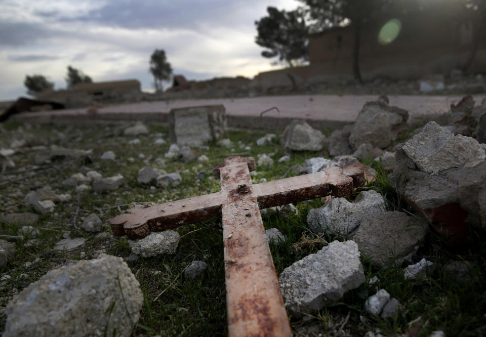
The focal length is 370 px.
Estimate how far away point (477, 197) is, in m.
0.686
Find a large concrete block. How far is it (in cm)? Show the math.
Position in the image: (197, 124)
Edge pixels: (170, 129), (226, 119)
Size in pixels = √((226 − 170)² + (129 − 119)²) = 57 px
True size ≈ 32.9 cm
Distance = focal length × true size / size in pixels = 370 × 32.9 / 57 = 213.6 cm
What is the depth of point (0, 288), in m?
0.827
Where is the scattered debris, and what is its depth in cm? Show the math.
Position in the image: (78, 301)
Edge pixels: (7, 316), (139, 289)
Size in pixels = √((139 − 7)² + (316 − 289)²) = 135 px
True size ≈ 22.8 cm
Distance = focal length × true size / size in pixels = 370 × 22.8 / 135 = 62.5 cm
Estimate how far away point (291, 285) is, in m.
0.709
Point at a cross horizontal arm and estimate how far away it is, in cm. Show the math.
Position in the image: (166, 215)
Edge pixels: (112, 228), (222, 202)
Size in pixels = √((222 − 112)² + (228 − 202)²) = 113 px
True size ≈ 25.9 cm
Distance = focal length × true size / size in pixels = 370 × 25.9 / 113 = 84.8 cm
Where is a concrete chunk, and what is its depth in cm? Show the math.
Position in the image: (321, 277)
Edge pixels: (284, 300), (359, 254)
Size in pixels = √((359 − 284)² + (300 − 254)²) = 88 px
True size ≈ 16.6 cm
Distance = focal length × true size / size in pixels = 370 × 16.6 / 88 = 69.8 cm
